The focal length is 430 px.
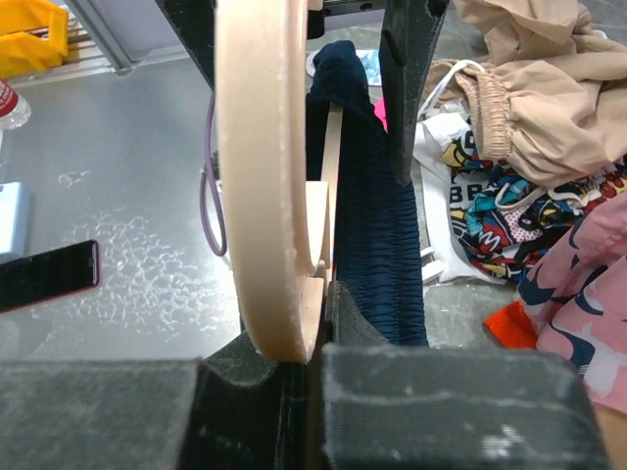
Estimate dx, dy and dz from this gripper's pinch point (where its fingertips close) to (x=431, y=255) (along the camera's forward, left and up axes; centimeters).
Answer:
(41.6, -15.6, -0.9)

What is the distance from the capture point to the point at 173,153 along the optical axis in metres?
0.70

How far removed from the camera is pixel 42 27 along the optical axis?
82.6 cm

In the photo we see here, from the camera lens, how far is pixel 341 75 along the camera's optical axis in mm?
199

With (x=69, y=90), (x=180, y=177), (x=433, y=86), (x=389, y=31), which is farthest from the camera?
(x=69, y=90)

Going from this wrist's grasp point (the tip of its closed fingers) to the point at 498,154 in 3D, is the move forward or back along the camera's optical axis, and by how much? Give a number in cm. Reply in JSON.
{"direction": "forward", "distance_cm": 37.8}

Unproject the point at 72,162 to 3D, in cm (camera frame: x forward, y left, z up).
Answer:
(71.7, 39.4, 11.9)

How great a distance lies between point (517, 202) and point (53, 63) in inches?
32.66

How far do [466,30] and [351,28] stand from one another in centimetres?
20.8

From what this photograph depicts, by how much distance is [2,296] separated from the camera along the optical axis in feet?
2.07

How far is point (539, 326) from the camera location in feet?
1.57

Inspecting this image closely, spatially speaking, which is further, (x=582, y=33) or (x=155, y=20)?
(x=155, y=20)

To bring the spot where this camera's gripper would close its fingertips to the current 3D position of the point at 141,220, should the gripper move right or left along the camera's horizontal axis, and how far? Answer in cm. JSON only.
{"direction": "left", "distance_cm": 26.3}

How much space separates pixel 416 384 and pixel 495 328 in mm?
559

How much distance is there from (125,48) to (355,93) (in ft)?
2.38

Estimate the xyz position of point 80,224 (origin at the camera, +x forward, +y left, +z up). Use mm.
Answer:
(669, 354, 16)

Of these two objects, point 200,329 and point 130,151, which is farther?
point 130,151

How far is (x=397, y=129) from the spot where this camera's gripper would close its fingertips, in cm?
7.9

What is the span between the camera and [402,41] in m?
0.16

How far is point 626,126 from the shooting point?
0.51 metres

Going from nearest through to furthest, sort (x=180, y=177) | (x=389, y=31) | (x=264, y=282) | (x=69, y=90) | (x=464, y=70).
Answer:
(x=264, y=282)
(x=389, y=31)
(x=464, y=70)
(x=180, y=177)
(x=69, y=90)

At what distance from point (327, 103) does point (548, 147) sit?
41.6cm

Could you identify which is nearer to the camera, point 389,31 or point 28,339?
point 389,31

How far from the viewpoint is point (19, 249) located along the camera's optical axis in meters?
0.65

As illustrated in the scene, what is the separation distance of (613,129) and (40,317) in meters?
0.81

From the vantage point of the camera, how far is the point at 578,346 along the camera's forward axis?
445mm

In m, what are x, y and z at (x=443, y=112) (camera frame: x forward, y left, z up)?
(0.580, -0.181, 0.171)
